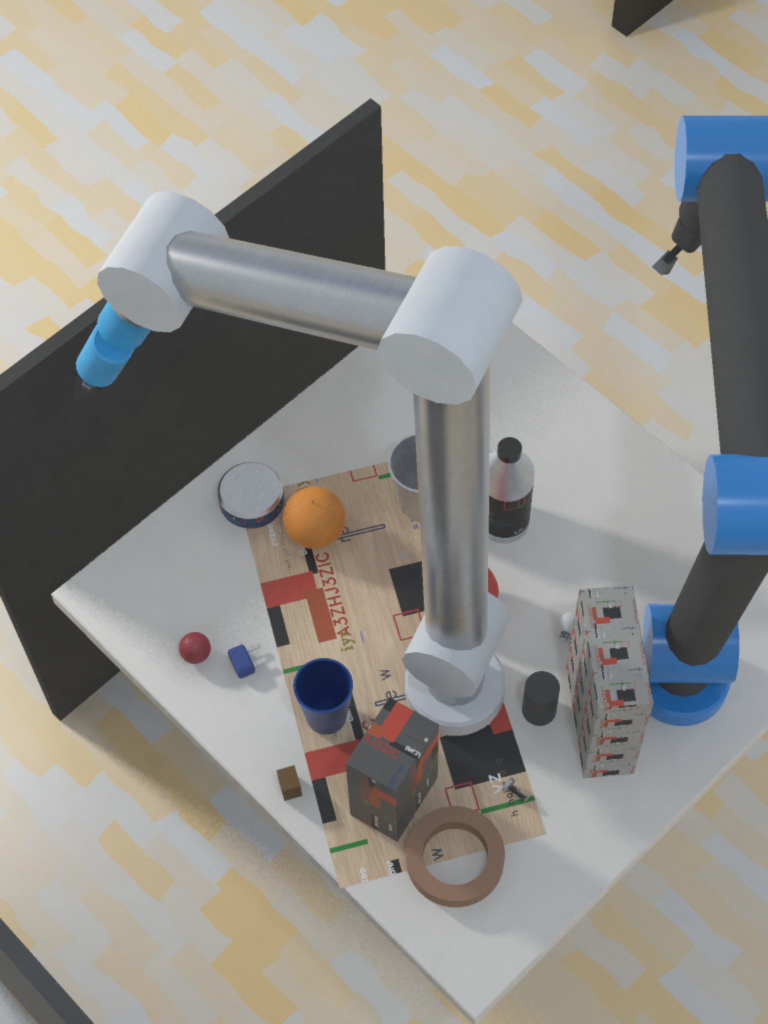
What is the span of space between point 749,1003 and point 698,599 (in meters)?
1.025

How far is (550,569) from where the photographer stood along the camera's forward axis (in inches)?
90.93

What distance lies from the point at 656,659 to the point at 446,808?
302 millimetres

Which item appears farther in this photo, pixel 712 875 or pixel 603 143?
pixel 603 143

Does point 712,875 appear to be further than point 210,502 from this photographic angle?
Yes

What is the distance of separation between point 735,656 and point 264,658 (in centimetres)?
57.4

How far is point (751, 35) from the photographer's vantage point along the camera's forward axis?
3614mm

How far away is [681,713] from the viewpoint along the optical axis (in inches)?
85.50

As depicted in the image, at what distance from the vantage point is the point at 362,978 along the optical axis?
106.13 inches

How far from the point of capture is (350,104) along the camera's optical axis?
139.46 inches

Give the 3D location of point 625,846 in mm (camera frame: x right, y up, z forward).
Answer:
(283, -392, 2127)

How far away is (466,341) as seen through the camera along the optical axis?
1519 mm

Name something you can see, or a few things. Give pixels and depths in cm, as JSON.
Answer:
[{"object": "cylinder", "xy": [540, 698], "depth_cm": 214.8}, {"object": "plug", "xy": [244, 660], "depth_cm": 223.0}]

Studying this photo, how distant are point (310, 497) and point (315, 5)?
1.719 m

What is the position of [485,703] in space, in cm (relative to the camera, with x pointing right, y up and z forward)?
(12.2, -23.0, 218.2)

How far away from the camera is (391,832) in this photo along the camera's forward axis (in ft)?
6.943

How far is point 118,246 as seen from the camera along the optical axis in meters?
1.747

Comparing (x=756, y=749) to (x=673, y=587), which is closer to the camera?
(x=673, y=587)
